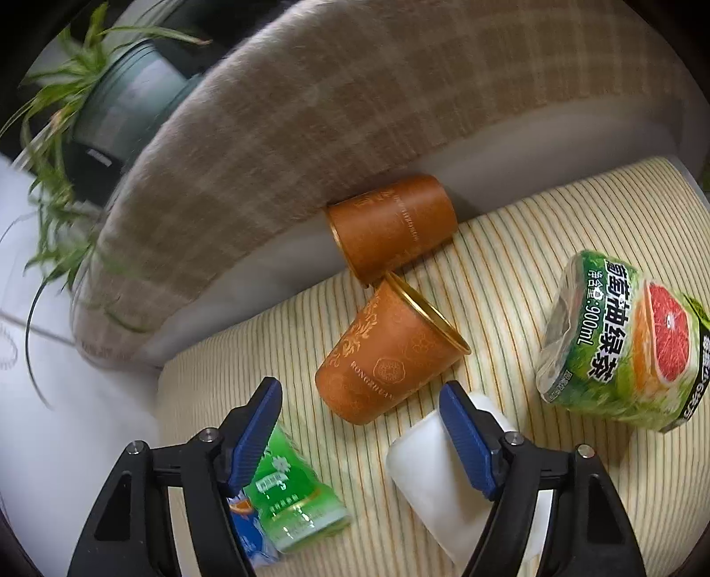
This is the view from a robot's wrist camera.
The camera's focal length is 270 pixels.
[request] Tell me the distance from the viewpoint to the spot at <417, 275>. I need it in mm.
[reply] 224 mm
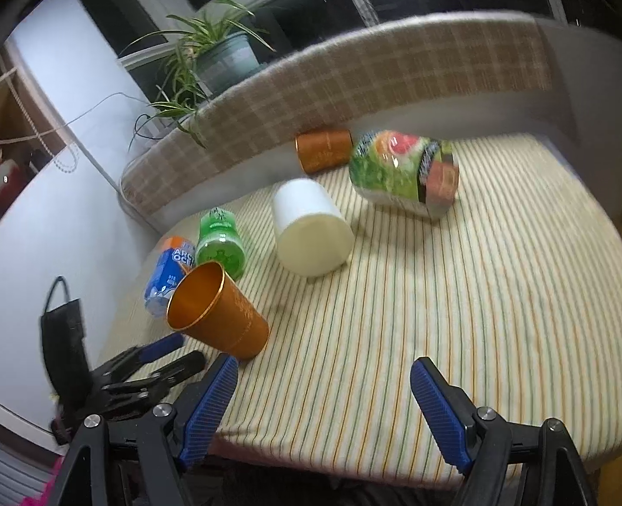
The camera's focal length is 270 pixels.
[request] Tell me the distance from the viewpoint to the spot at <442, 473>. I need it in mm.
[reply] 113 mm
